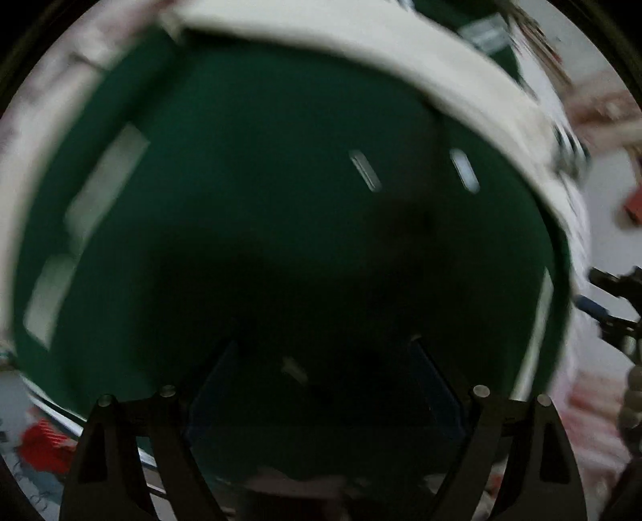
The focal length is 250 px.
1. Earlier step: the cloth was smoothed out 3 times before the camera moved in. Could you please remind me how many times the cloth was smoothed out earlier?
3 times
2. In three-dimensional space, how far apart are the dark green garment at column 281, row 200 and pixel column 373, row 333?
93 millimetres
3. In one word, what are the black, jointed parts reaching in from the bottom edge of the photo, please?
Gripper
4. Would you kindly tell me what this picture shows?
A blurry wrist-camera view shows black gripper fingers over a large dark green fabric item with cream edging, with pale and reddish cloth around it.
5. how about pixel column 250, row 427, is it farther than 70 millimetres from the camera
yes
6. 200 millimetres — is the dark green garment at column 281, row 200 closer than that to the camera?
yes
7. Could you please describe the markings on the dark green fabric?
It has a few pale, whitish streaks and patches on it.
